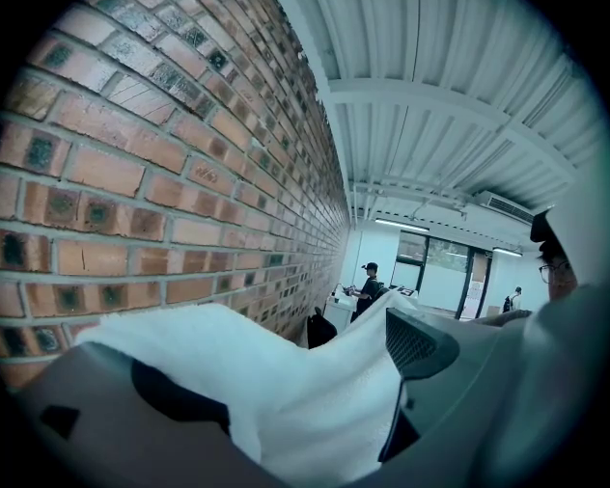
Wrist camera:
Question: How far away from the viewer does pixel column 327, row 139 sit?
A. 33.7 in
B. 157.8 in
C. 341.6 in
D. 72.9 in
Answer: A. 33.7 in

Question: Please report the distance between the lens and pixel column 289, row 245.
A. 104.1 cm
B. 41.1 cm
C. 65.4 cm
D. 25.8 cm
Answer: C. 65.4 cm

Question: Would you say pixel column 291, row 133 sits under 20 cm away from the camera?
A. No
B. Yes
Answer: A. No

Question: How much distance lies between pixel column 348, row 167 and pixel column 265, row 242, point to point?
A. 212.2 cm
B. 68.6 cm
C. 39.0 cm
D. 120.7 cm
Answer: A. 212.2 cm

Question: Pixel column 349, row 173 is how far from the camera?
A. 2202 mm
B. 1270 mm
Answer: A. 2202 mm

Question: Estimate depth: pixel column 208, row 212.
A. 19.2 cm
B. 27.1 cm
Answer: B. 27.1 cm

